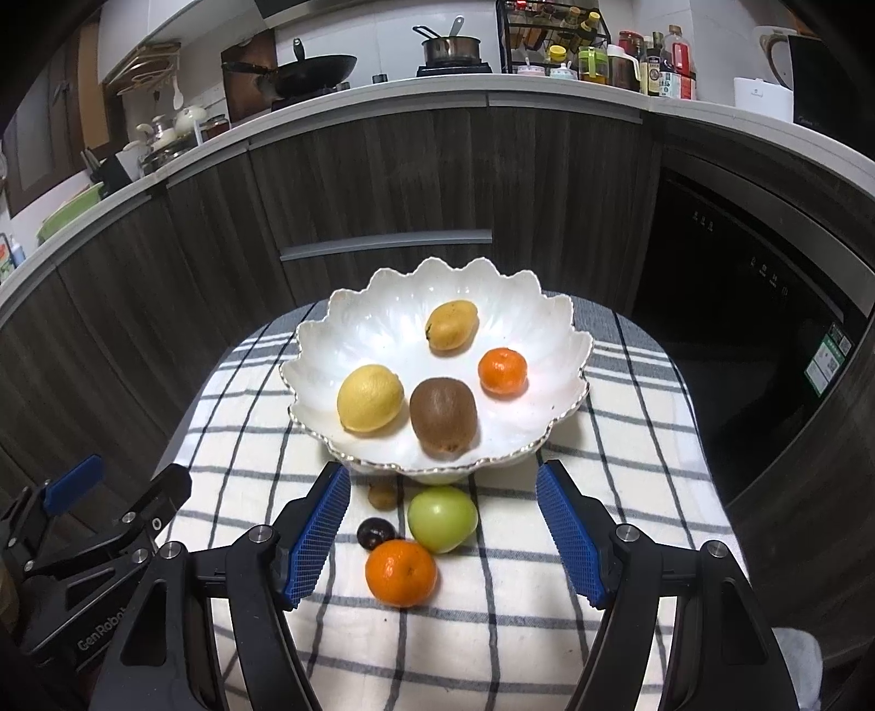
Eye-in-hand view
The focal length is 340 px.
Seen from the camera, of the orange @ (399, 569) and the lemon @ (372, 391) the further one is the lemon.
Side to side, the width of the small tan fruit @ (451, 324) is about 0.057 m.
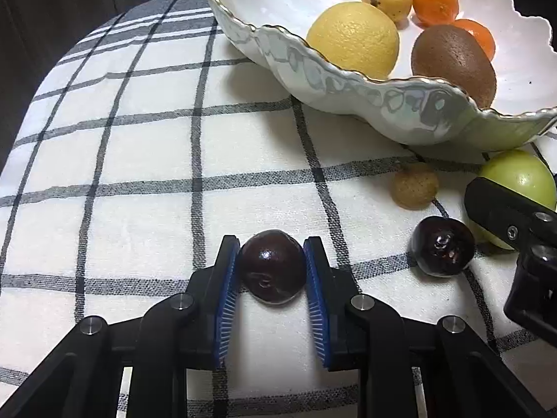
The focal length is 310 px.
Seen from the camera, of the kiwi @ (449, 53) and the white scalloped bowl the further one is the white scalloped bowl.
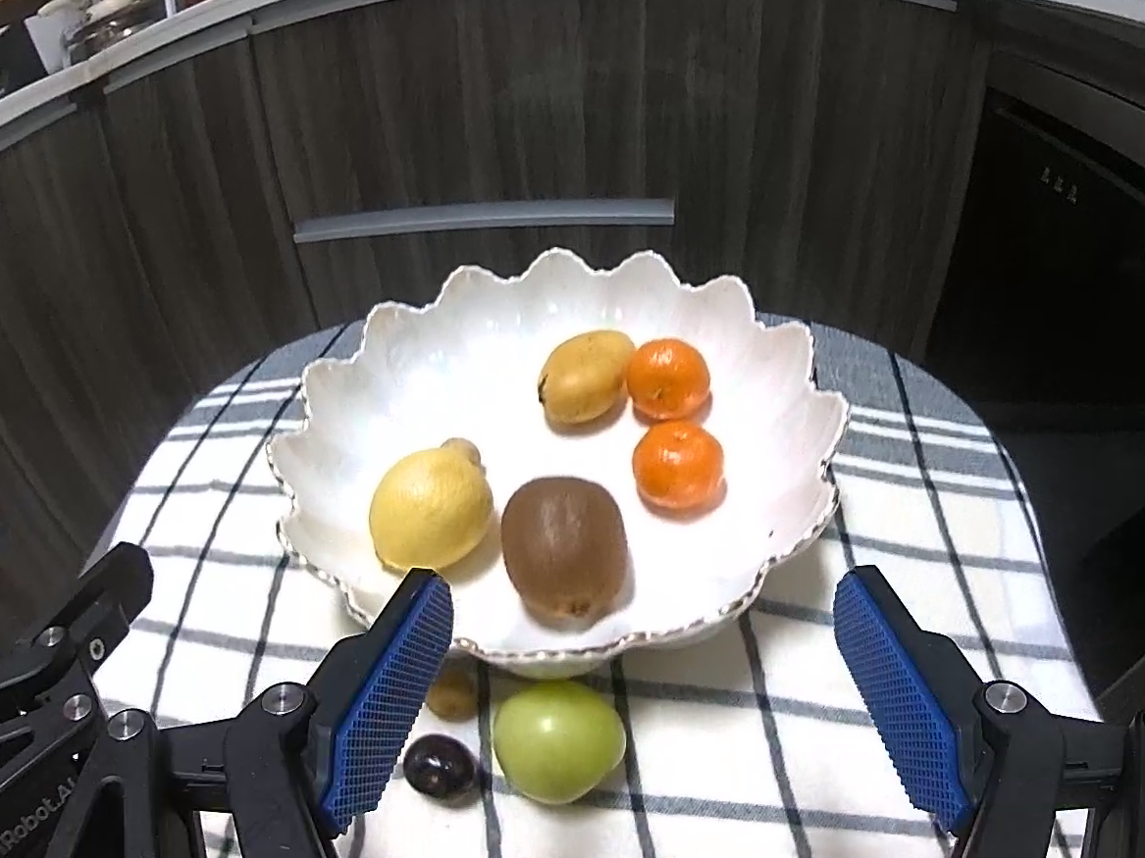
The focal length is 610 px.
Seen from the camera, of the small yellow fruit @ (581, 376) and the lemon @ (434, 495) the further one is the small yellow fruit.
